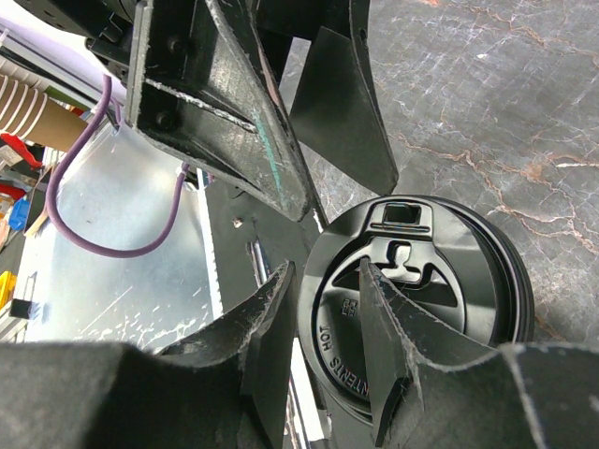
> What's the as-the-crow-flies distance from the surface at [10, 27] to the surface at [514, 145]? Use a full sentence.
The straight-line distance between the surface at [10, 27] and the surface at [514, 145] is 69.9 centimetres.
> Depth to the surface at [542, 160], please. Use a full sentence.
The surface at [542, 160] sits 22.6 centimetres from the camera.
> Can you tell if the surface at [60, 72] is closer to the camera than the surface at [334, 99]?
No.
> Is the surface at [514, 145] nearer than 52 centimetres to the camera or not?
Yes.
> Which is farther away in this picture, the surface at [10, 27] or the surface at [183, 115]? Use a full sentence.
Measured from the camera, the farther of the surface at [10, 27] and the surface at [183, 115] is the surface at [10, 27].
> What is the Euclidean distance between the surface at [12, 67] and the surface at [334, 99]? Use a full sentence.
The distance of the surface at [12, 67] from the surface at [334, 99] is about 69.7 centimetres.
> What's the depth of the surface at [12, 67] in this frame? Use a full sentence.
Seen from the camera, the surface at [12, 67] lies at a depth of 68.3 centimetres.
